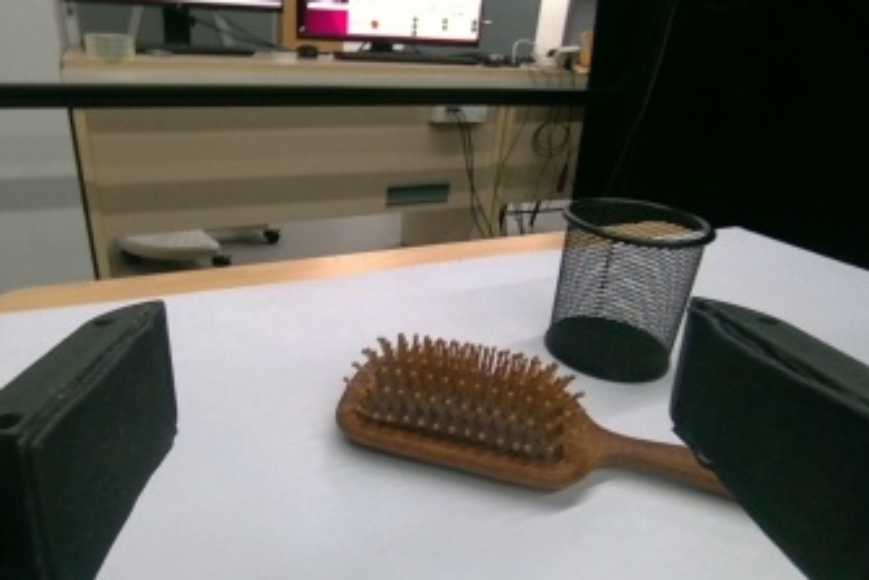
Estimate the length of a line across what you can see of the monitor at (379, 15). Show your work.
True size ≈ 60.6 cm
Opposite edges: (297, 15), (480, 15)
Size in pixels = 480 − 297 = 183 px
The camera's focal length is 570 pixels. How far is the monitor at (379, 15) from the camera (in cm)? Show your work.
Depth = focal length × true size / size in pixels = 570 × 60.6 / 183 = 188.8 cm
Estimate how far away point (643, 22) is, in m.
1.389
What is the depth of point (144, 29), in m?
1.894
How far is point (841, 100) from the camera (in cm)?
121.3
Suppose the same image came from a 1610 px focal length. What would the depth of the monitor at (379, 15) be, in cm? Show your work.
Depth = focal length × true size / size in pixels = 1610 × 60.6 / 183 = 533.1 cm
